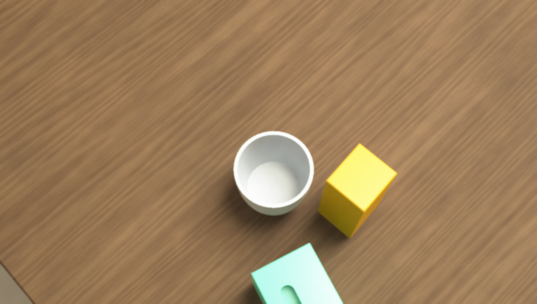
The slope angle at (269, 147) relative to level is 83°.
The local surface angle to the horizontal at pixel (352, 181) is 0°.
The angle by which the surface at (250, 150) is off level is 87°.
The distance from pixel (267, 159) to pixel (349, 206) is 4 in.
